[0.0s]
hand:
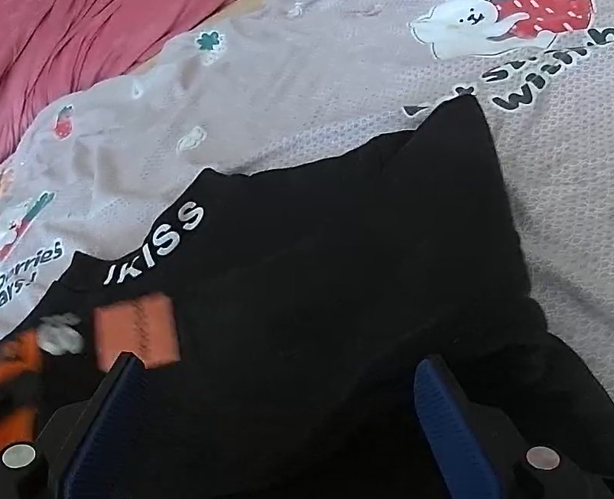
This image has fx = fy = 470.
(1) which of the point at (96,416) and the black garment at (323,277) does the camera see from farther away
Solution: The black garment at (323,277).
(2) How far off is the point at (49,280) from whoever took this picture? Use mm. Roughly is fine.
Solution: Approximately 380 millimetres.
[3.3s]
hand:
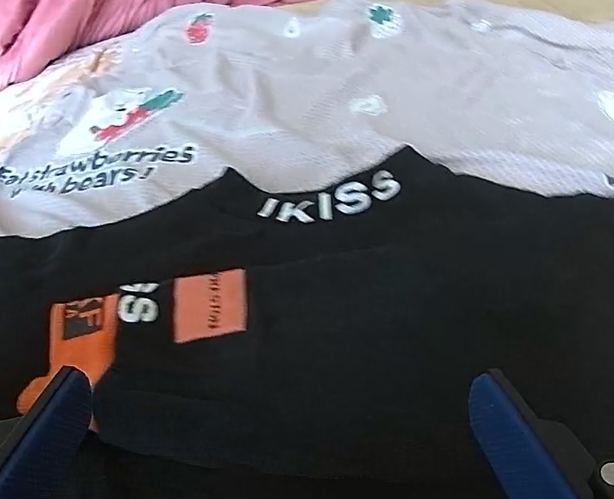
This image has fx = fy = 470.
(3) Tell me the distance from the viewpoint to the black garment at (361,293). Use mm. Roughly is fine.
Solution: Approximately 246 millimetres.
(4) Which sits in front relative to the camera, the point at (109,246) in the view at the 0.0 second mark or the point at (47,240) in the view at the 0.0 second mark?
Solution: The point at (109,246) in the view at the 0.0 second mark.
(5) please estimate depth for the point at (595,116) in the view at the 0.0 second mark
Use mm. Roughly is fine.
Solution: Approximately 218 millimetres.
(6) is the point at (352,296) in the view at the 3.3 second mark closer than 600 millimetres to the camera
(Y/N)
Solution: Y.
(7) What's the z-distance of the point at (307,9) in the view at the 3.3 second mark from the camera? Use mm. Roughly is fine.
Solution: Approximately 614 millimetres.
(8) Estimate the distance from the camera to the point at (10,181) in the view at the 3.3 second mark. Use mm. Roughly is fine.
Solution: Approximately 438 millimetres.
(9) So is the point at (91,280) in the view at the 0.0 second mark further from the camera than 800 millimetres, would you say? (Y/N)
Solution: N.
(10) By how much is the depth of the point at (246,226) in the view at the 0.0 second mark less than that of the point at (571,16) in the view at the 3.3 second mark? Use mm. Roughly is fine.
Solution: 301 millimetres.
